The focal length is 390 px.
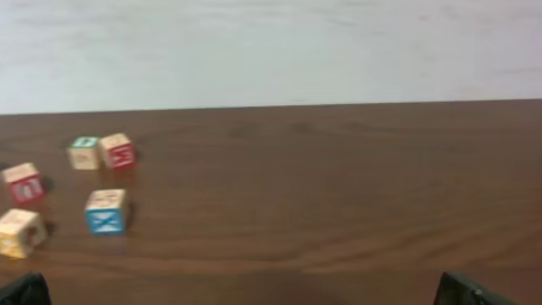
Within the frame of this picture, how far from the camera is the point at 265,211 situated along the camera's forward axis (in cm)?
39.0

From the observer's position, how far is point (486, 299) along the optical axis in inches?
3.08

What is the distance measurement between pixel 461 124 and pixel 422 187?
0.185 m

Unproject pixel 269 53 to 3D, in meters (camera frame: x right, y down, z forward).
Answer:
(-0.003, -0.144, 0.571)

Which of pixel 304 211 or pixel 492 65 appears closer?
pixel 304 211

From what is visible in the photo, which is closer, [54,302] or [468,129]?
[54,302]

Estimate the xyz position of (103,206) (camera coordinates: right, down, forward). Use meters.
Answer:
(-0.153, 0.049, 0.340)

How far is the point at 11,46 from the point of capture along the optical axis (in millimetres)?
525

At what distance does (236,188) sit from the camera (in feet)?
1.382

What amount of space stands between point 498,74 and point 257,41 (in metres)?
0.372

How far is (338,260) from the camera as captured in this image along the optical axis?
33.5cm

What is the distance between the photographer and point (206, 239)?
0.350 metres

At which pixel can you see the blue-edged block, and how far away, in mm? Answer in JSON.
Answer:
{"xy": [107, 215], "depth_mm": 343}

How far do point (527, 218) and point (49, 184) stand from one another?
0.497 metres

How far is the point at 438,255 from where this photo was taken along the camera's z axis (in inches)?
13.59

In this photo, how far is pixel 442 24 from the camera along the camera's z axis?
1.900 ft

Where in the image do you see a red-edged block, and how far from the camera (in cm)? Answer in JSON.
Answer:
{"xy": [24, 183], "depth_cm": 38.0}

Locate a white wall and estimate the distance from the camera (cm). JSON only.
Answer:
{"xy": [239, 24], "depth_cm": 54.8}

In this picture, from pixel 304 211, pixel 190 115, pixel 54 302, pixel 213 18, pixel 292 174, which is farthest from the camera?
pixel 190 115

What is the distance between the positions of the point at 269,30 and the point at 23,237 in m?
0.404
